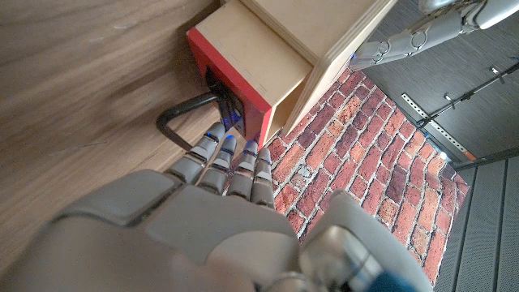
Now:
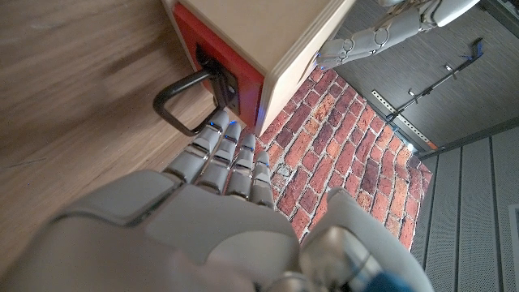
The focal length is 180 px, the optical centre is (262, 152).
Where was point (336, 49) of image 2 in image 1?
[371, 51]
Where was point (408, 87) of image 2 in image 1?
[444, 91]
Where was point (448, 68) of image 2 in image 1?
[495, 71]
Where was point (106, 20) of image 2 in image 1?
[167, 21]
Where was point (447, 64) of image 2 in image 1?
[493, 66]
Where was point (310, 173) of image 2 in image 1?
[331, 176]
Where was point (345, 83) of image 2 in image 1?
[373, 84]
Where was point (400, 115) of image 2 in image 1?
[433, 121]
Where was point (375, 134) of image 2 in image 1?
[404, 139]
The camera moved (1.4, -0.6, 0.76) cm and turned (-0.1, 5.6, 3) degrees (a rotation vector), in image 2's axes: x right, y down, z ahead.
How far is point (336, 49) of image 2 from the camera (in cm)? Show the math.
In image 1: (371, 51)
Lens distortion: small, but non-square pixels can throw off triangulation
Depth by eye ≈ 19.5 cm
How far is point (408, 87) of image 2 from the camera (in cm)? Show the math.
In image 1: (444, 91)
Lens distortion: small
Without the rotation = (444, 91) rotated by (0.1, -5.6, -3) degrees = (409, 88)
Disparity in x = 409 - 408 = 1 px, too small to triangulate
Depth by eye ≈ 168.6 cm
